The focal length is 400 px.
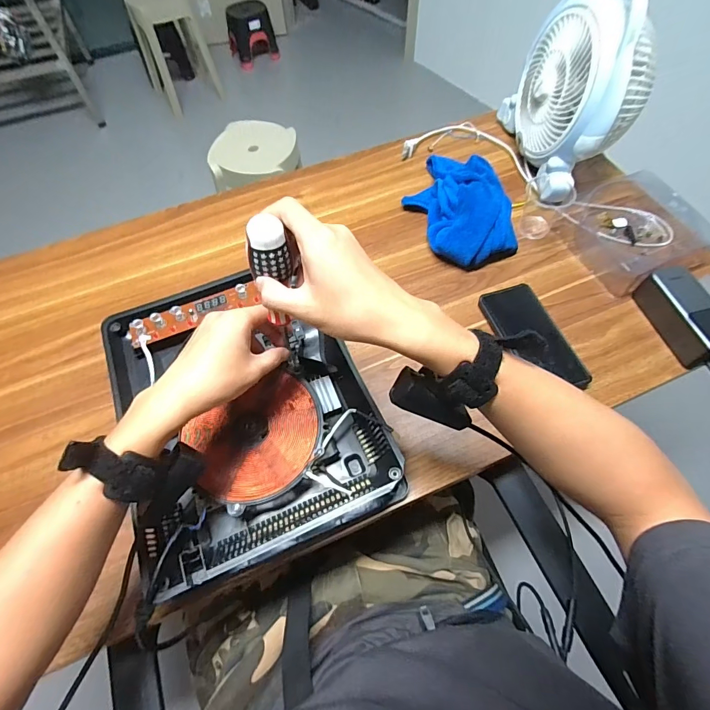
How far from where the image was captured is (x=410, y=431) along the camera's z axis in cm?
48.7

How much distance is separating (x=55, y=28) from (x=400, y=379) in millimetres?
2427

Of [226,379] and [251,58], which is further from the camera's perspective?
[251,58]

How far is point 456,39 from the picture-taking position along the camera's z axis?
6.829 ft

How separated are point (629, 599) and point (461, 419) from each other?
16.9cm

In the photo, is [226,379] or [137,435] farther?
[226,379]

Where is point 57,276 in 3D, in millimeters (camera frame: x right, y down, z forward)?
(-457, -120, 611)

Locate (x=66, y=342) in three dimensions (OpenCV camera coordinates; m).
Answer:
(-0.408, -0.018, 0.562)

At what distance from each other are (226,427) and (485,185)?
1.615ft

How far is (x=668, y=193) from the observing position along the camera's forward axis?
60.4cm

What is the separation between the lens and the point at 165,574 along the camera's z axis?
14.94 inches

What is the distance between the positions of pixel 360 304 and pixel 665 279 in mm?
490

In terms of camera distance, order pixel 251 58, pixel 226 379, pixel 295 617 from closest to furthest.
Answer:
pixel 226 379, pixel 295 617, pixel 251 58

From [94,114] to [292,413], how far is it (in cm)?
238.6

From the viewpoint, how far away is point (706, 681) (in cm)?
21.3

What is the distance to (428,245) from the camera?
2.046ft

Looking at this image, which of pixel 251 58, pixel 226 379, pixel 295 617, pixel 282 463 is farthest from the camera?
pixel 251 58

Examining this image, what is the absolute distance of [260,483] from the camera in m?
0.416

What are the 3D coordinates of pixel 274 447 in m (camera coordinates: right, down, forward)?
(-0.087, 0.100, 0.430)

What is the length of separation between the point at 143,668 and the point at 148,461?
320mm

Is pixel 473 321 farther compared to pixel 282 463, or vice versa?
pixel 473 321

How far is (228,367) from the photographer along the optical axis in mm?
347

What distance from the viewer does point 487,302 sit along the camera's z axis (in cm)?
56.6
